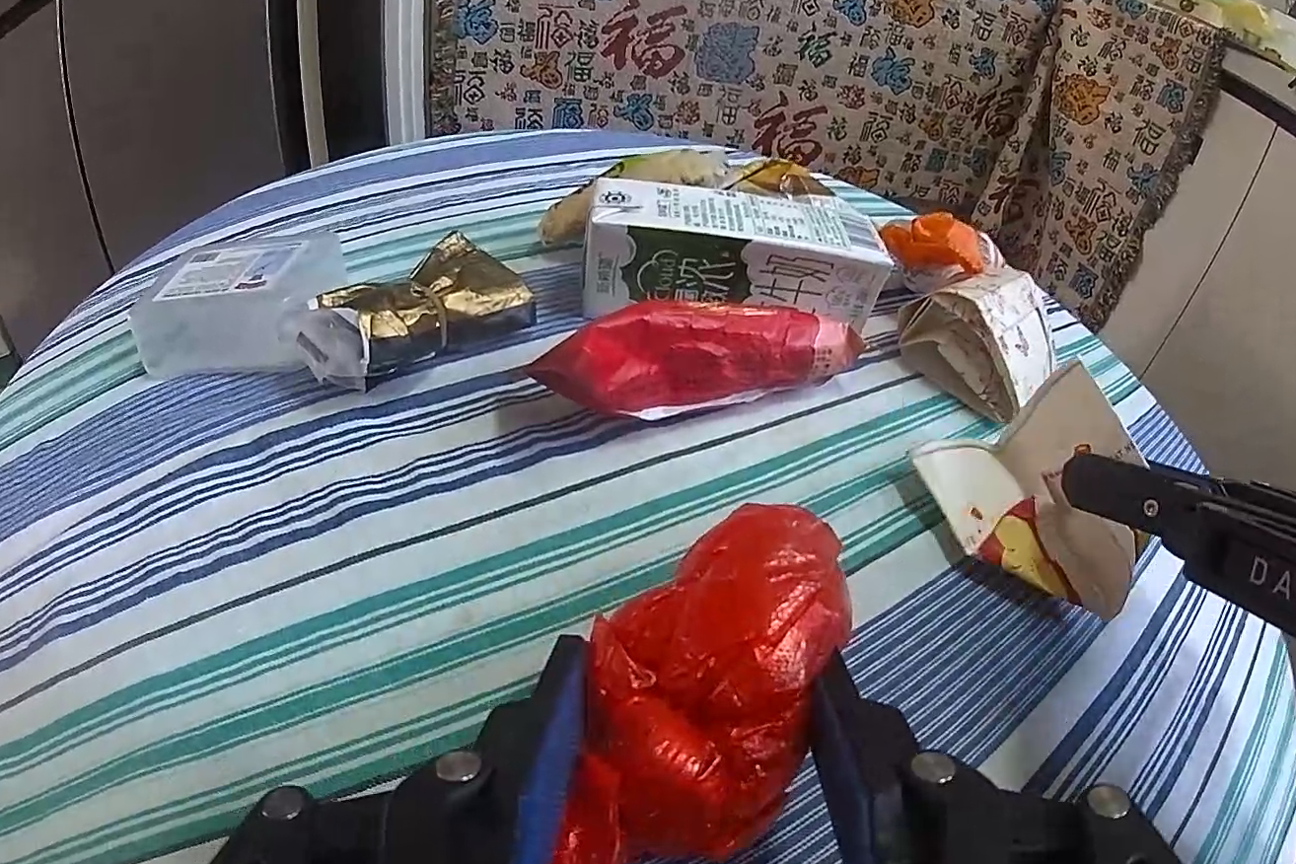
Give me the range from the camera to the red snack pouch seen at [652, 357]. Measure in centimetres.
18.3 cm.
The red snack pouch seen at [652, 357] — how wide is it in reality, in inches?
1.4 in.
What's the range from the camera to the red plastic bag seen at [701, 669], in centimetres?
10.2 cm.
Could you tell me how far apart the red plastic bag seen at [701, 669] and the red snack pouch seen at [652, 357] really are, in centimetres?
10.9 cm.
